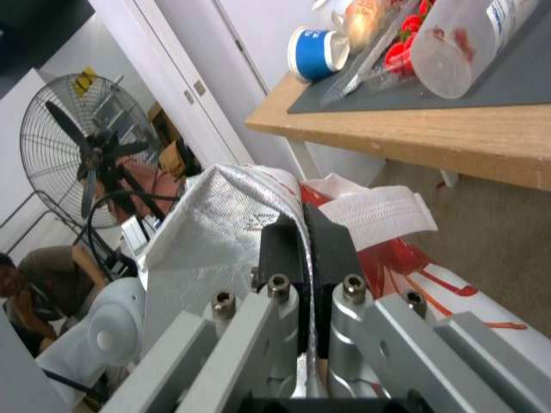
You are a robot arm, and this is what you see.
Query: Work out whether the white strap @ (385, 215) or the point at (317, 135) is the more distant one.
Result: The point at (317, 135)
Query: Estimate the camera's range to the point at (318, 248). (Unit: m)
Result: 0.108 meters
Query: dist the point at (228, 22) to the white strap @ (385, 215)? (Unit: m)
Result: 1.242 meters
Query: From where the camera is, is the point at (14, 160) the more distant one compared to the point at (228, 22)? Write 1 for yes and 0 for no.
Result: 1
